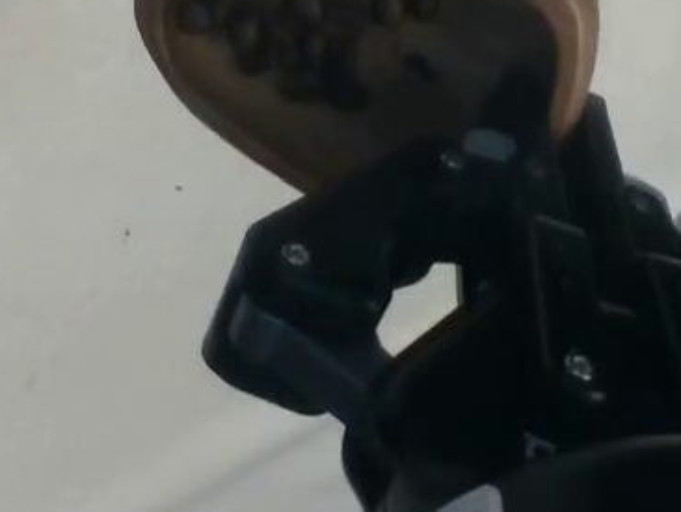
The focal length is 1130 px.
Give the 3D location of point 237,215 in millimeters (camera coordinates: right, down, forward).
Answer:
(-46, -18, 507)

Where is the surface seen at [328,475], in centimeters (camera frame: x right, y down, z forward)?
(-0.8, 14.0, 71.6)

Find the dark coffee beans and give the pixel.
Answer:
[294,23]

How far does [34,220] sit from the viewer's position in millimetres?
451

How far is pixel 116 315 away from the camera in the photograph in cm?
51.3

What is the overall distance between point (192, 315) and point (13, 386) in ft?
0.279

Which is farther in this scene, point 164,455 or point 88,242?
point 164,455

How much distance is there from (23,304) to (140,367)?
0.272 ft

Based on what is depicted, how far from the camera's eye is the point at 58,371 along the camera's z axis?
0.519 m

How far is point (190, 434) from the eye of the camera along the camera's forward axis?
0.606 m

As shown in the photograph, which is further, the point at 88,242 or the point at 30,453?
the point at 30,453

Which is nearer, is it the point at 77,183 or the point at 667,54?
the point at 77,183

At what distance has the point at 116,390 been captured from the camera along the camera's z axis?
1.800ft

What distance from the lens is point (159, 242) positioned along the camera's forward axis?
0.494 metres

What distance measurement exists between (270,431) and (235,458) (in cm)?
2.6

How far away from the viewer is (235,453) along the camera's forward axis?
64.1cm

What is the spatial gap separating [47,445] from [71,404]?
0.028 meters

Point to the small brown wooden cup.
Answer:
(361, 26)

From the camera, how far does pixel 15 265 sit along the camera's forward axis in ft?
1.515
